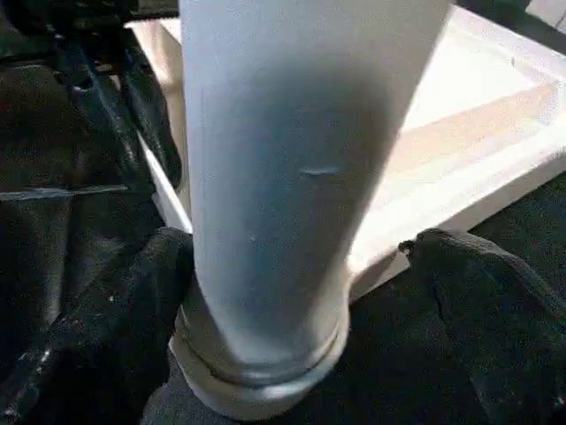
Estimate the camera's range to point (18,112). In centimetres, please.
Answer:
24.1cm
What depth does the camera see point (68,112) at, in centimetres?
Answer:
24.9cm
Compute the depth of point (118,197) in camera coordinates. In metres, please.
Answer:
0.205m
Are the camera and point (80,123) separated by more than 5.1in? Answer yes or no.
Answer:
yes
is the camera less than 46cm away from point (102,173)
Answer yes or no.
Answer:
yes
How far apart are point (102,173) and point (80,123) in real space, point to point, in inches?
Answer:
2.2in
